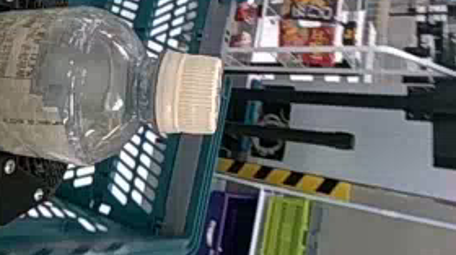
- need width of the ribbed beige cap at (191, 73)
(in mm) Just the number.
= 25
